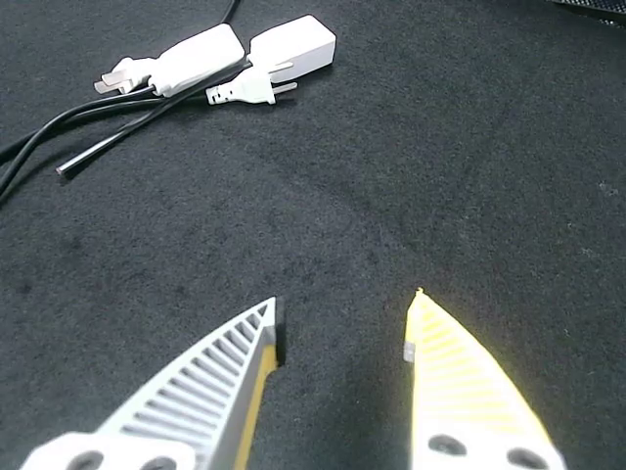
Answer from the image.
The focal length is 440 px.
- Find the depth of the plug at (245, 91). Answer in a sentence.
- It's roughly 255 mm from the lens.
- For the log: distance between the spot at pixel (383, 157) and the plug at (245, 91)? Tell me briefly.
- 87 mm or so.
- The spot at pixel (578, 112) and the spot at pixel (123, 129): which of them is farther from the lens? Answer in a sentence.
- The spot at pixel (578, 112) is further away.
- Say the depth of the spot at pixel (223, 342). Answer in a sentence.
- I'd estimate 110 mm.
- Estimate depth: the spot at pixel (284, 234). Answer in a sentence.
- It's roughly 214 mm from the lens.
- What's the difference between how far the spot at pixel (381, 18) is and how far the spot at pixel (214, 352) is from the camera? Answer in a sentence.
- The spot at pixel (381, 18) is farther by 219 mm.
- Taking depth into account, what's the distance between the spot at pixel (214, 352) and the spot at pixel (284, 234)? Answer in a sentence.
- It's about 113 mm.
